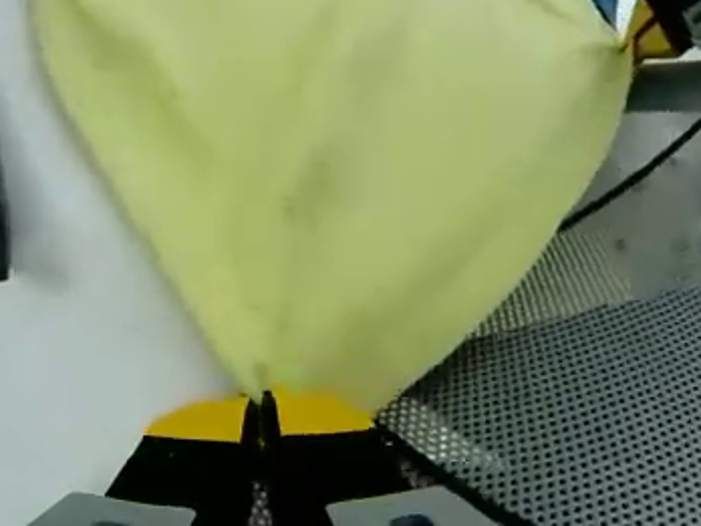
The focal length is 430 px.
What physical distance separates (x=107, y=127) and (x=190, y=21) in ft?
0.176

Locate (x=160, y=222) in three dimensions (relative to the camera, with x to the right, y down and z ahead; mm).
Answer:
(-62, -12, 129)

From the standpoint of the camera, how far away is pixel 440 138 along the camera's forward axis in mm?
174

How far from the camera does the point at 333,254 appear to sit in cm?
15.2

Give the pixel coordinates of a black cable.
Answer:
(693, 134)

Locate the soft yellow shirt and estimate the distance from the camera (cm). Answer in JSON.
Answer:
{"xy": [301, 83], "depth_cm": 15.0}

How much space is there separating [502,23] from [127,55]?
19.8cm

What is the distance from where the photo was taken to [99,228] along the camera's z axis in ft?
0.400

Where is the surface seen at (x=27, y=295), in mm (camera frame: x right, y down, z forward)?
(-103, 14, 110)

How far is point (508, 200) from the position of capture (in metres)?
0.185

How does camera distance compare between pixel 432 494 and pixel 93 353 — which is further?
pixel 93 353

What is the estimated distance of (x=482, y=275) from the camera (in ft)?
0.579

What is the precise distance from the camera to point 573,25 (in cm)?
23.9

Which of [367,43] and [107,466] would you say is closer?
[107,466]

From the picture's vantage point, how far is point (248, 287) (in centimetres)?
14.1

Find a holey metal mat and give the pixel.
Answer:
(663, 426)

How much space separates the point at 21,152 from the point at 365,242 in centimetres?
12.9

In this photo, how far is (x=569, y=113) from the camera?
8.54 inches

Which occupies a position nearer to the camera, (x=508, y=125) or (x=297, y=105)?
(x=297, y=105)
